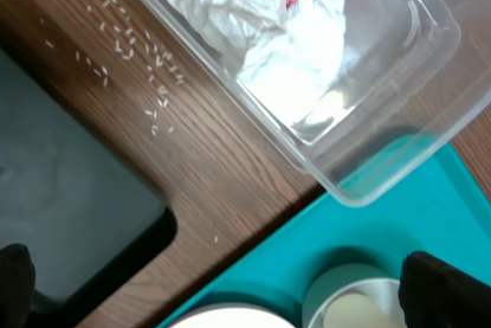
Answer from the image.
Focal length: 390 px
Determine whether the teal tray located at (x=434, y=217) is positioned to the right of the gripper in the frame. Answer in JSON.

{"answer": true}

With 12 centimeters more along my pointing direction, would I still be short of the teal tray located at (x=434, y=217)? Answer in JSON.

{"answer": true}

